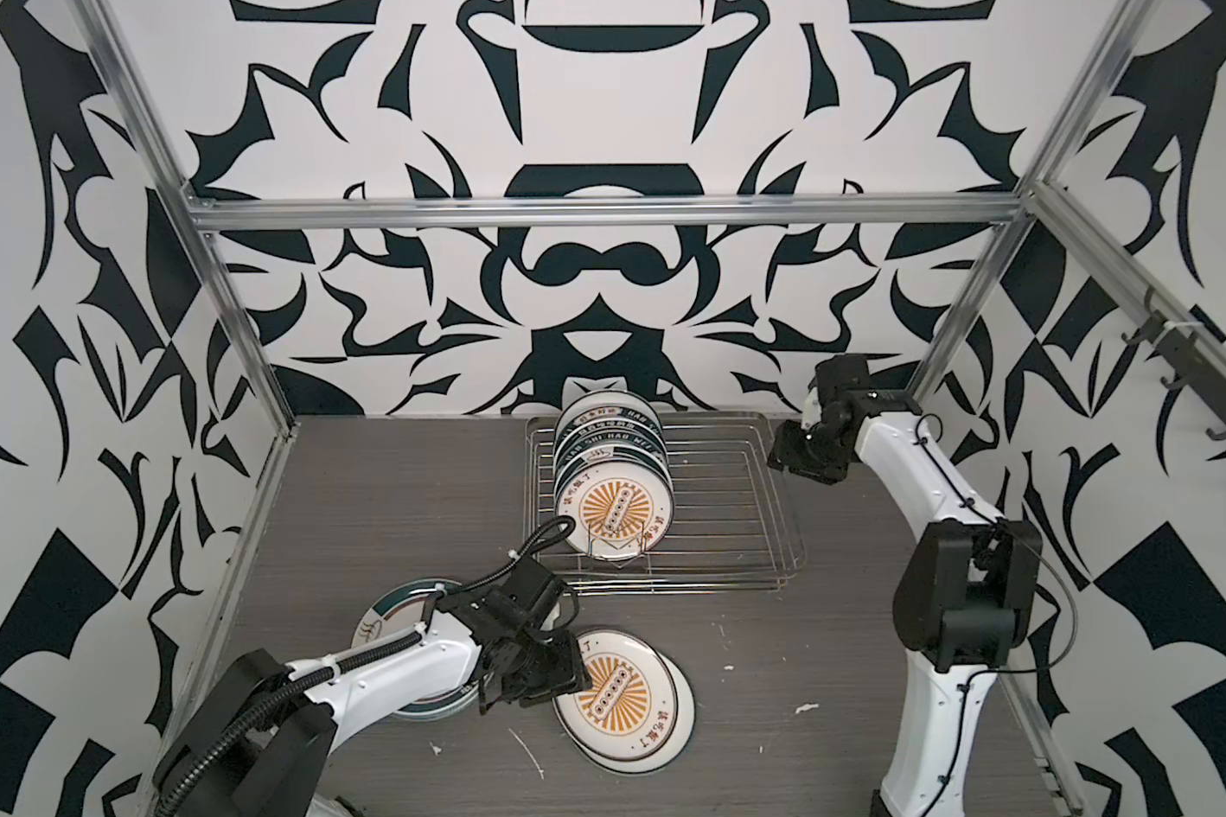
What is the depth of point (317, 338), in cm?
114.0
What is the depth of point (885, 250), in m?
1.023
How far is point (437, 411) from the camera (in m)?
1.265
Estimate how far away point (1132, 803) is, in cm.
78.2
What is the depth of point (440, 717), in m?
0.852
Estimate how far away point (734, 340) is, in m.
1.159
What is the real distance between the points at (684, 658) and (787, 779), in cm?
19.8
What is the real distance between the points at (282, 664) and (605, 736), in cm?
48.2
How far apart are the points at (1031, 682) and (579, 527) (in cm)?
69.3
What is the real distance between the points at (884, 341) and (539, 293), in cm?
60.9
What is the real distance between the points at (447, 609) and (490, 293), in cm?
62.3
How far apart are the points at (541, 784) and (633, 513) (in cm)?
39.5
